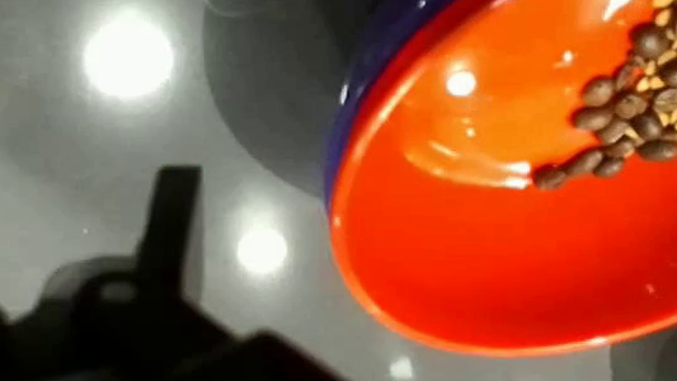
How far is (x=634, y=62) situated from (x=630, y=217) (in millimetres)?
45

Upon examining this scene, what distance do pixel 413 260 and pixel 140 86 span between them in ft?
0.28

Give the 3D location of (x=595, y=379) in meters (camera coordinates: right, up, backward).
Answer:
(0.100, -0.073, -0.382)

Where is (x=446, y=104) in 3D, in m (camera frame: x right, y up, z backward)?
(0.028, 0.023, -0.249)

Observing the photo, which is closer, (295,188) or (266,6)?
(266,6)

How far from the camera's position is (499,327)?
0.818 feet

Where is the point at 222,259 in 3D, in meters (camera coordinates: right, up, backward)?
(-0.036, -0.021, -0.292)

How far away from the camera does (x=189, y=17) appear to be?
0.733 feet

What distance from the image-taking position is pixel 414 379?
360mm

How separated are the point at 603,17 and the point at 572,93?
0.079 ft

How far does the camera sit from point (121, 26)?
0.727ft

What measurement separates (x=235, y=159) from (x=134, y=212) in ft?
0.12

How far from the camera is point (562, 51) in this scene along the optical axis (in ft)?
0.78

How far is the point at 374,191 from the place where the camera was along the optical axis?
23.3 cm

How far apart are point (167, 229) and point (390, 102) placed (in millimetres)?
57

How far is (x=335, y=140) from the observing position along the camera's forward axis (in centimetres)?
19.8

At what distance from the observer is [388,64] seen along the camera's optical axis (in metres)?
0.18

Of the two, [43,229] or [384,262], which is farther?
[43,229]

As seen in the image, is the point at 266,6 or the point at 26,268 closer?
the point at 266,6

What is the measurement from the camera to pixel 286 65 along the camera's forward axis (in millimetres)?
238

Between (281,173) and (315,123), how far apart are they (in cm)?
2.1
